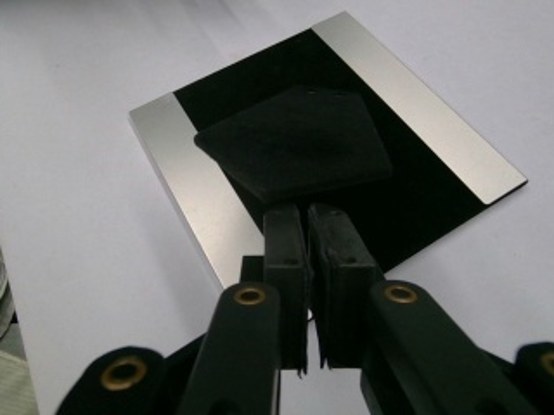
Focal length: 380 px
1. Please report the distance between the lens and pixel column 265, row 381. (in m)
The depth is 0.050 meters.
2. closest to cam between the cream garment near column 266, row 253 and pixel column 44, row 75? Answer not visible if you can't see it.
not visible
